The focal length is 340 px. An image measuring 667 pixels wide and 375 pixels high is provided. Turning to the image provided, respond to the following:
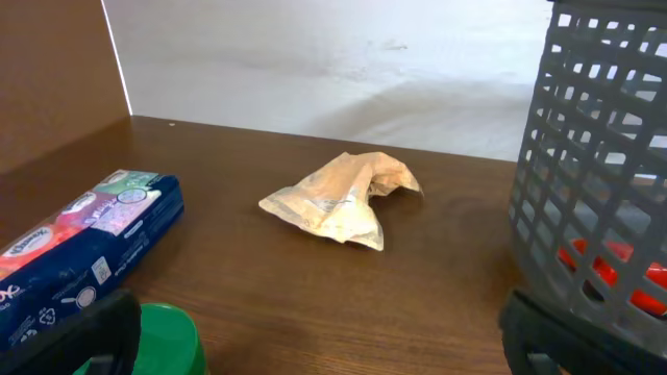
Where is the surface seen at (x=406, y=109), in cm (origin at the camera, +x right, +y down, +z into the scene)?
(12.5, -13.6, 58.6)

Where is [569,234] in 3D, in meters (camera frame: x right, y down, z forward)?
(0.182, 0.036, 0.260)

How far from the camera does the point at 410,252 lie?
37.4 centimetres

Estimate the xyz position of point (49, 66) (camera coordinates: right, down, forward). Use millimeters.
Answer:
(-448, -192, 527)

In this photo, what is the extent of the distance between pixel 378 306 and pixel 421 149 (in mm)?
374

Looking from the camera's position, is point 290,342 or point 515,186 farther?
point 515,186

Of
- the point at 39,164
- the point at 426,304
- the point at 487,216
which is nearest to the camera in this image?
the point at 426,304

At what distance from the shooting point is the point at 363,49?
0.552 meters

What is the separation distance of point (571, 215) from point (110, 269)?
38.2 centimetres

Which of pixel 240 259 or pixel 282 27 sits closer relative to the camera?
pixel 240 259

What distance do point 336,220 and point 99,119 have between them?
53.8 cm

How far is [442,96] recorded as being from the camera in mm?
563

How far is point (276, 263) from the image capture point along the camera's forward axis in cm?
35.2

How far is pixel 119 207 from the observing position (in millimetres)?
327

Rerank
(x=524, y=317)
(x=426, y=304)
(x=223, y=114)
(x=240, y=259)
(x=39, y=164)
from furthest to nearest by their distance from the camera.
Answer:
(x=223, y=114)
(x=39, y=164)
(x=240, y=259)
(x=426, y=304)
(x=524, y=317)

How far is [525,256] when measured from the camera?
0.339 m

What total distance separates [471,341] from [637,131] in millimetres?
193

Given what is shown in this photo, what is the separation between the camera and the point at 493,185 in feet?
1.670

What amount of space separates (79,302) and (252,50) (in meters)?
0.467

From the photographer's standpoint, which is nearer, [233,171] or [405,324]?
[405,324]

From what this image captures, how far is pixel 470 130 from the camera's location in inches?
22.90

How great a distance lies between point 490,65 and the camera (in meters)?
0.526

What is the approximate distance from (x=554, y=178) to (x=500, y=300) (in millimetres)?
125
